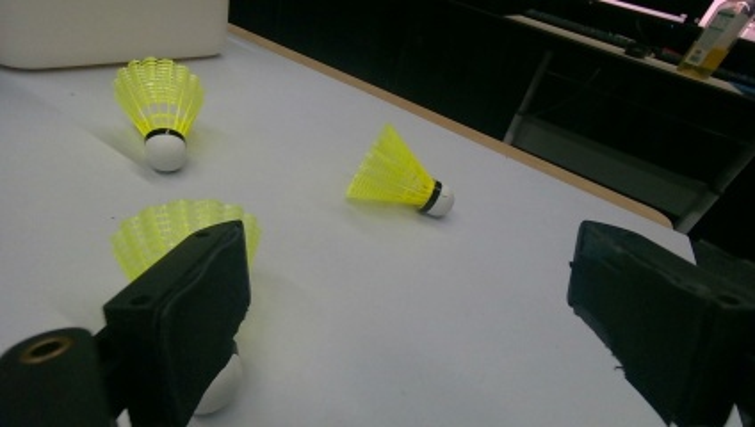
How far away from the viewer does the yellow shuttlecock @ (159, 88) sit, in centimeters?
It's about 28.2 centimeters away.

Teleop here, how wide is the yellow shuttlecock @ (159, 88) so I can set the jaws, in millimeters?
Around 58 millimeters, I'd say.

